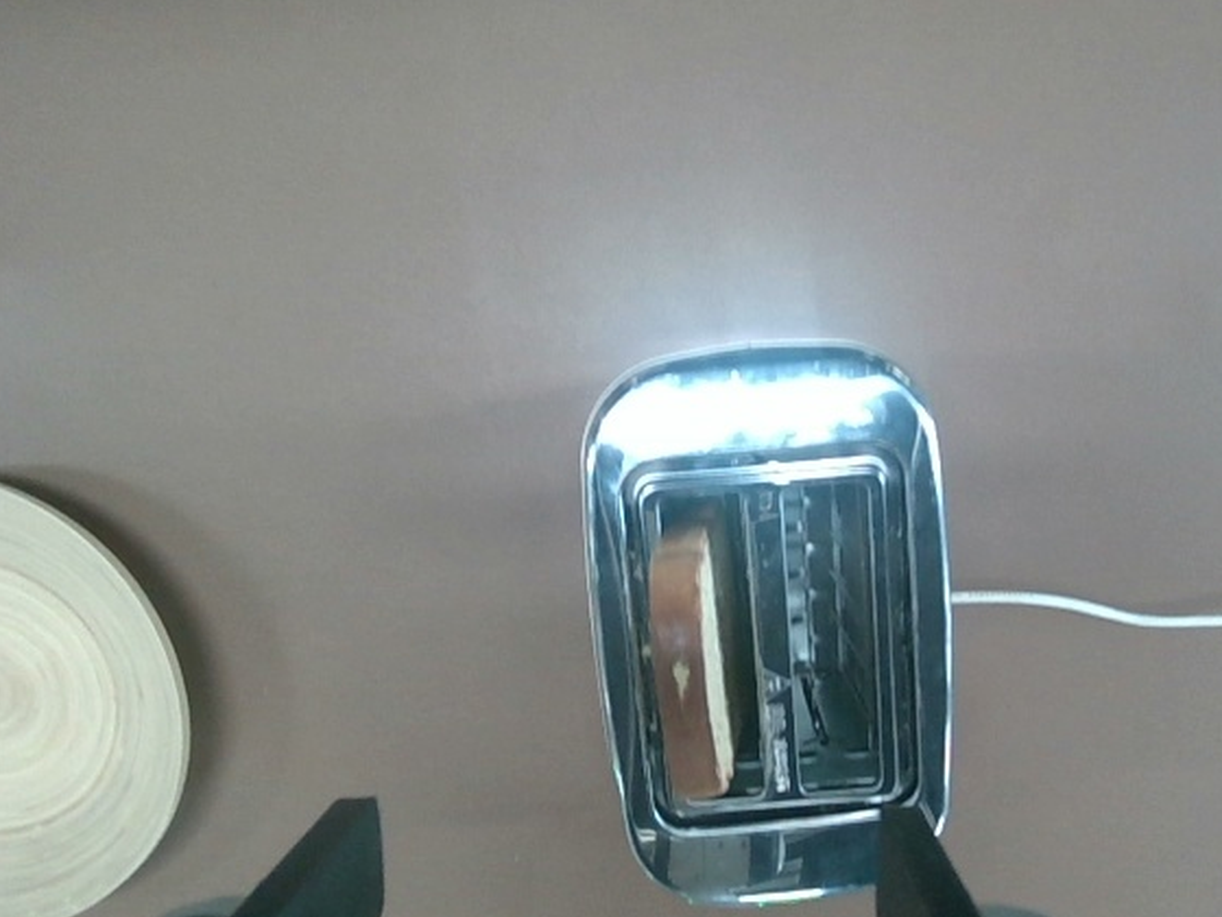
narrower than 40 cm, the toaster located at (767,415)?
Yes.
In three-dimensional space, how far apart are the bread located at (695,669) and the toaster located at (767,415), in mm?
The distance is about 108 mm.
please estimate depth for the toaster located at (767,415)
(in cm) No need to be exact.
Close to 35 cm.
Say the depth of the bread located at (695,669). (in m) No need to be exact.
Close to 0.32 m.
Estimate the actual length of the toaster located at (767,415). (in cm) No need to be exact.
Roughly 25 cm at its longest.
